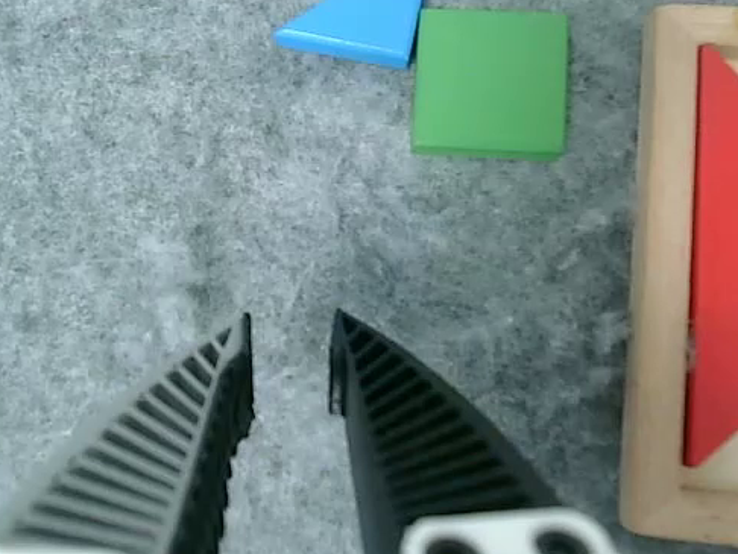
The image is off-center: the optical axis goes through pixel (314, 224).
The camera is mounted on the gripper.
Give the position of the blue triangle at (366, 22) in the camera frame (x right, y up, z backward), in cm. (1.1, 4.3, -14.6)
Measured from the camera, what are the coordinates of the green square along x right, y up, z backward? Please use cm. (3.6, 3.3, -14.3)
